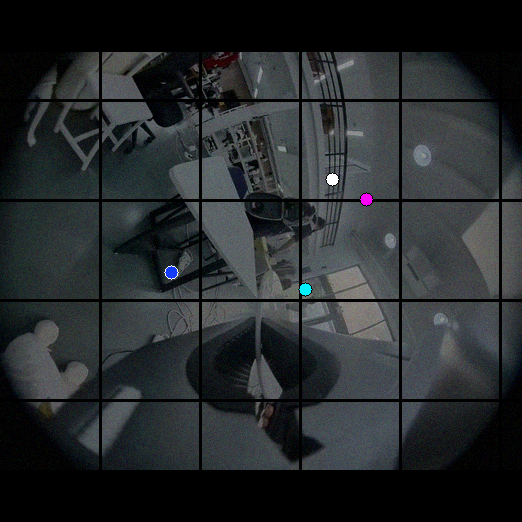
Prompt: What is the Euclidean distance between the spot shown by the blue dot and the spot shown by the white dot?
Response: 4.40 metres.

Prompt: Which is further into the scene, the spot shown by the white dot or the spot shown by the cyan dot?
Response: The spot shown by the cyan dot.

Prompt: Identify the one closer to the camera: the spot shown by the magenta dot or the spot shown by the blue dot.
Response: The spot shown by the blue dot.

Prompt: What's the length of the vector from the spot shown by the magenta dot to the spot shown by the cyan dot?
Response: 4.16 metres.

